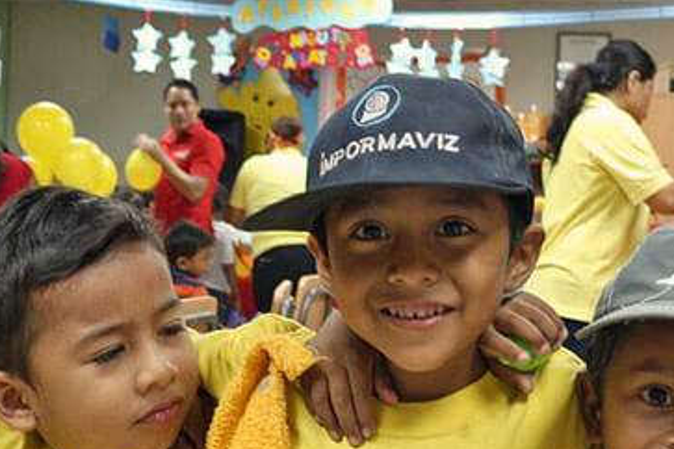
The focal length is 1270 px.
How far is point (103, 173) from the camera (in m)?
6.637
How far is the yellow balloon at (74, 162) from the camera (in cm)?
658.6
